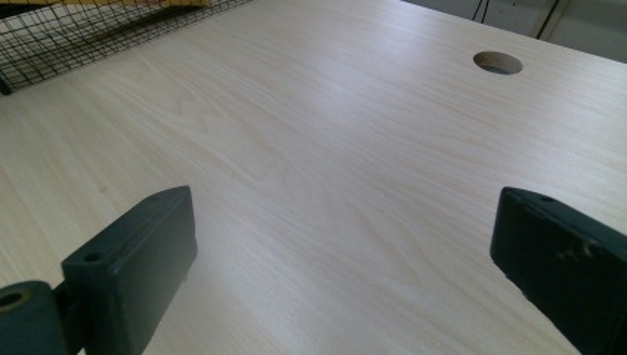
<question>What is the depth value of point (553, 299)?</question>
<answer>About 3.0 in.</answer>
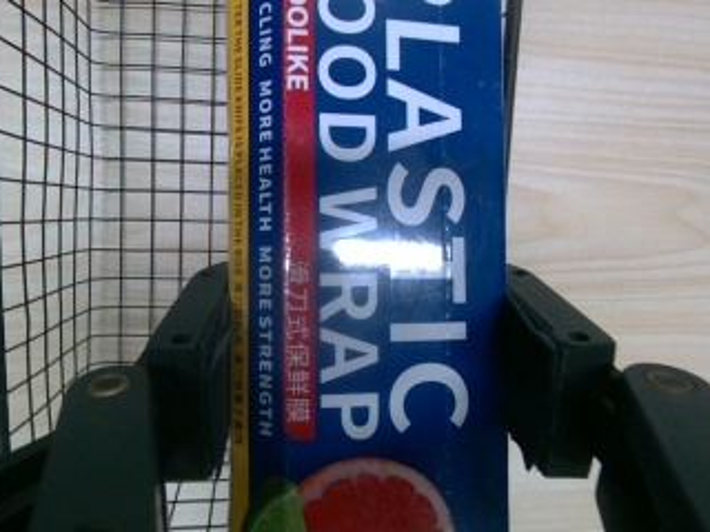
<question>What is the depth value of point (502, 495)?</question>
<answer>About 2.9 in.</answer>
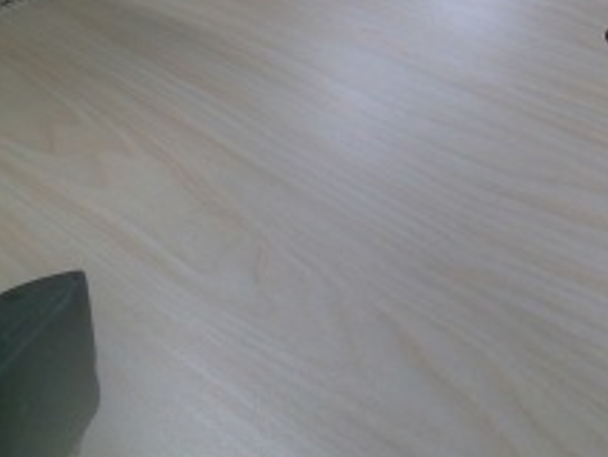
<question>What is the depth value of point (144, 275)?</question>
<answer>About 9.3 in.</answer>
